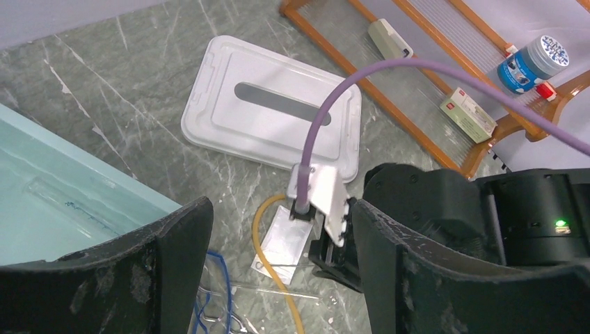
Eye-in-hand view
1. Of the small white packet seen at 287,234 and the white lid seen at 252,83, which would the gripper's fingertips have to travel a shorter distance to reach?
the small white packet
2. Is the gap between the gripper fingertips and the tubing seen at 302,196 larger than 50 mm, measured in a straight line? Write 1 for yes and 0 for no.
1
